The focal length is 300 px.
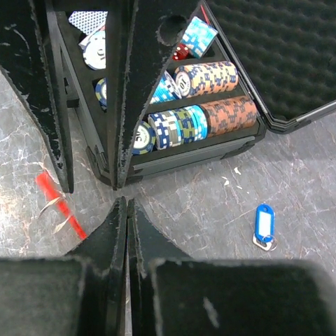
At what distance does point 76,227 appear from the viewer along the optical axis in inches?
11.82

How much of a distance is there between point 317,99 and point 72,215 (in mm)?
317

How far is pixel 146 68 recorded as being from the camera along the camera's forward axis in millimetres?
92

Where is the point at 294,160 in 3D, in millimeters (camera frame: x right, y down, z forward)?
(174, -10, 444)

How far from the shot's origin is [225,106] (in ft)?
1.115

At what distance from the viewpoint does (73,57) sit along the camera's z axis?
309 millimetres

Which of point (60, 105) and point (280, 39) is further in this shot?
point (280, 39)

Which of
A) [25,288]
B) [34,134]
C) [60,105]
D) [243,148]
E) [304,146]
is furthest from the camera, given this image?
[304,146]

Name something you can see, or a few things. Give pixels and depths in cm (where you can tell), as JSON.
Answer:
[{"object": "keyring", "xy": [264, 225]}, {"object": "black case", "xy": [248, 144], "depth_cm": 37.2}]

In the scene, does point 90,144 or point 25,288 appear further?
point 90,144

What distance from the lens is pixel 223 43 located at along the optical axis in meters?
0.409

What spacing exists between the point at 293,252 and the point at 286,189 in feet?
0.266

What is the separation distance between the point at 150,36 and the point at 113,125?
0.128ft

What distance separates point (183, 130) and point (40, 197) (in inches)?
6.35

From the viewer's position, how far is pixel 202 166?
384mm

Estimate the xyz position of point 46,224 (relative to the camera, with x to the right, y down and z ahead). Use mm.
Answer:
(-122, 57, 290)

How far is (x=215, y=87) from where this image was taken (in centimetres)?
35.8

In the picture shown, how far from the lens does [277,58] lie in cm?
40.5
